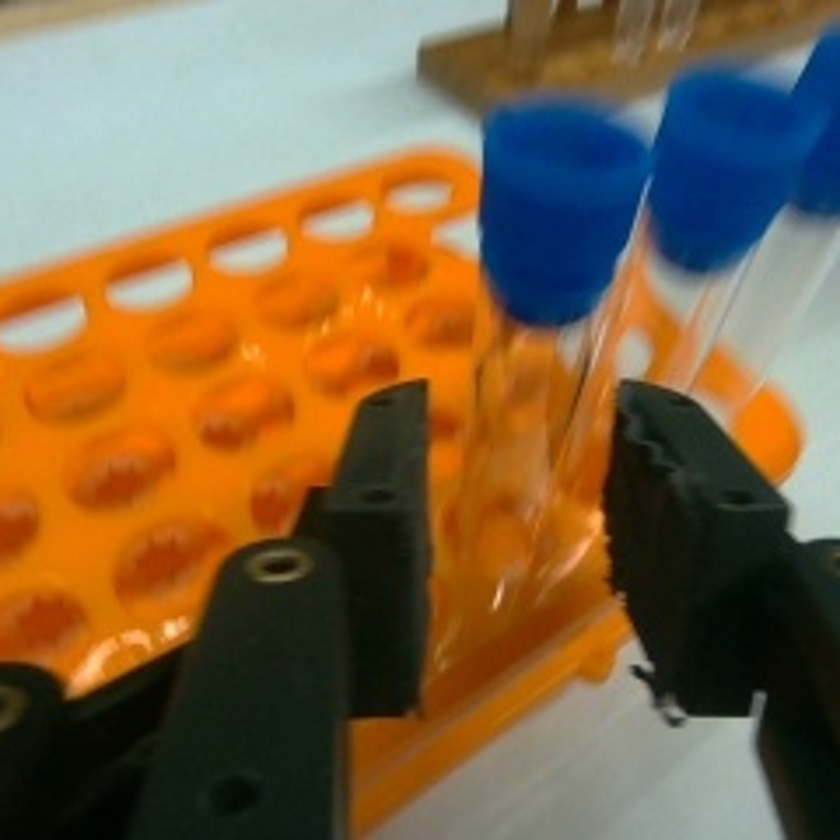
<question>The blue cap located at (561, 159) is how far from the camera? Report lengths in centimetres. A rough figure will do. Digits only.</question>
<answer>7</answer>
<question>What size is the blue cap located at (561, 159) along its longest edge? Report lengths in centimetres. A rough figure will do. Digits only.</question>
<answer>2</answer>
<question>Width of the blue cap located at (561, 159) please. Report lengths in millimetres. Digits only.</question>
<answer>14</answer>
